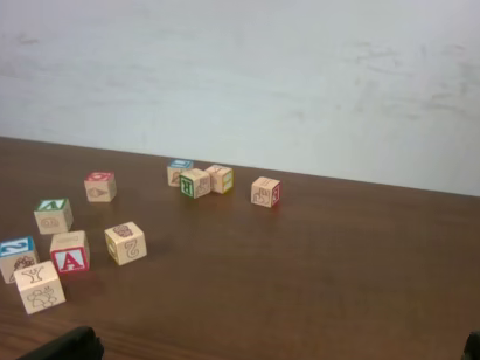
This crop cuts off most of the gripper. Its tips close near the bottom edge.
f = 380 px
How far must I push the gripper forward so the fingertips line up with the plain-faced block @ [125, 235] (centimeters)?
27.1 cm or so.
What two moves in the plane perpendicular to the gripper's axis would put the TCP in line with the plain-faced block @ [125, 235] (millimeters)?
Move 160 mm to the left and 116 mm down.
